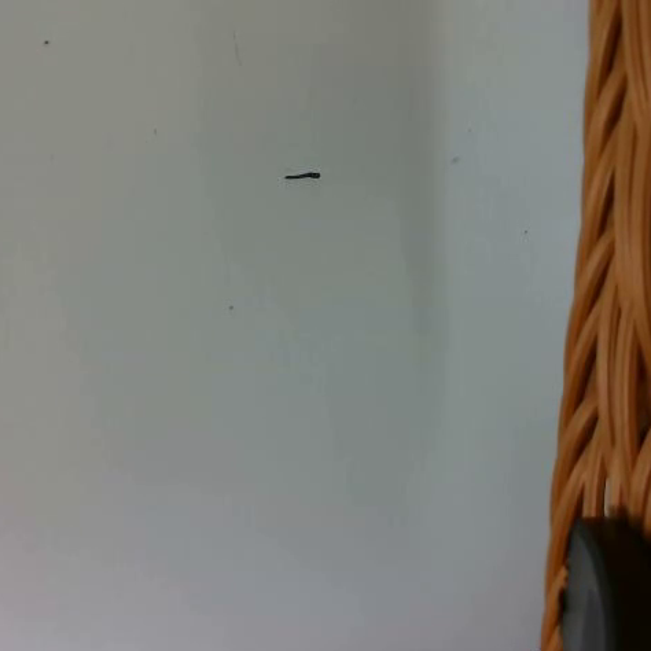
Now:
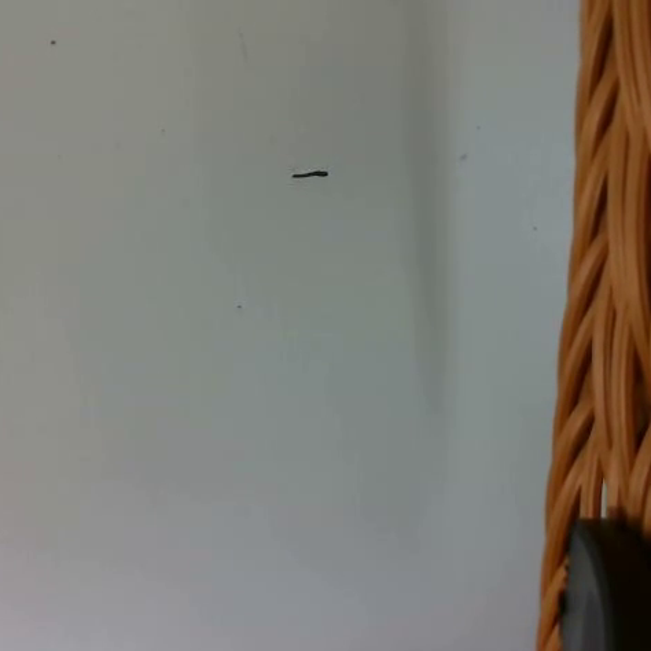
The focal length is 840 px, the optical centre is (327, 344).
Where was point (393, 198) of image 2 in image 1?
[386, 200]
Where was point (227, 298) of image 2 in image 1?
[219, 299]
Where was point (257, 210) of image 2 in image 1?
[250, 212]
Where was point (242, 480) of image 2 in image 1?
[233, 480]
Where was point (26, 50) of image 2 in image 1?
[20, 50]
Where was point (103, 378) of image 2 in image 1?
[95, 378]
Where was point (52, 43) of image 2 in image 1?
[46, 43]
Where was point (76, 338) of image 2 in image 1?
[68, 338]
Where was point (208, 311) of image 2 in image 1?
[200, 311]
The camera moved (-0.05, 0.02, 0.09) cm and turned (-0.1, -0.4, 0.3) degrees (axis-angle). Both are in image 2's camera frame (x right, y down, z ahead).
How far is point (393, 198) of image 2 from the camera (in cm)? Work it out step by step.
Match in image 1: (386, 200)
Lens distortion: small
Without the rotation = (386, 200) rotated by (0.1, 0.4, -0.3) degrees = (391, 198)
Parallax in x = 391 - 393 = -2 px, too small to triangulate
Depth ≈ 33.8 cm
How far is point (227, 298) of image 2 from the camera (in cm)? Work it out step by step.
Match in image 1: (219, 299)
Lens distortion: small
Without the rotation = (219, 299) rotated by (0.1, 0.4, -0.3) degrees = (225, 298)
Parallax in x = 225 - 227 = -2 px, too small to triangulate
Depth ≈ 31.7 cm
